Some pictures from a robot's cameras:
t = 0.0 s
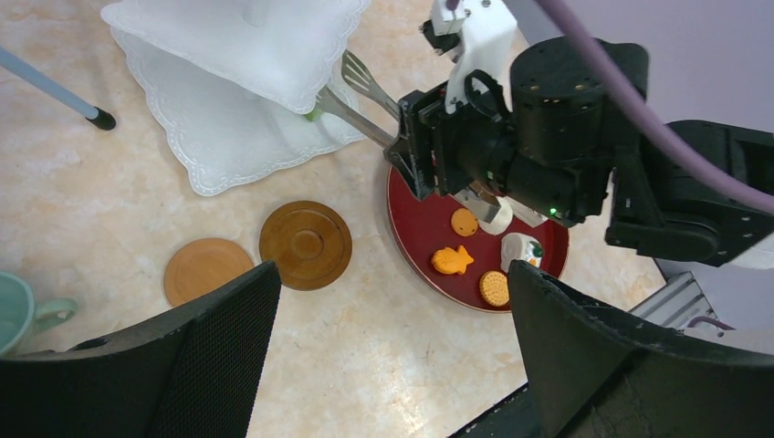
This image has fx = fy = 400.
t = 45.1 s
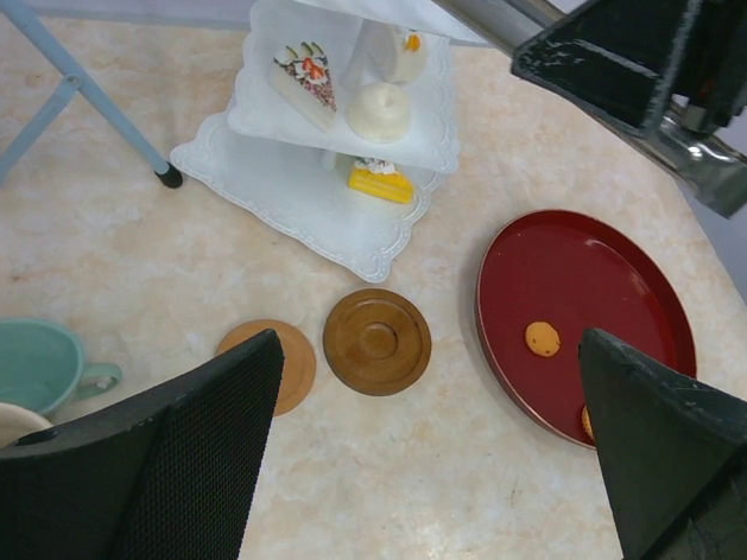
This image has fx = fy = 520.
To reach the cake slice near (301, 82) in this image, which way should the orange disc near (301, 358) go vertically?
Up.
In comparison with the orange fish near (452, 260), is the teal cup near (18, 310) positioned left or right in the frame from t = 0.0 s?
Left.
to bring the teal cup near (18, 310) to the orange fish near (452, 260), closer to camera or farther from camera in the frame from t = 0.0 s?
Farther.
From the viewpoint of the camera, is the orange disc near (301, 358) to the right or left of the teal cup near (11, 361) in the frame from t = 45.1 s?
Right.
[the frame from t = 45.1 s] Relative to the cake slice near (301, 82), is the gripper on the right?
Yes.
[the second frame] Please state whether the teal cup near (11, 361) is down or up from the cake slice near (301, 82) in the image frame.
Down.
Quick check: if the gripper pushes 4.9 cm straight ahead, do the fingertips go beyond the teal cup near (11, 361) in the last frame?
No.
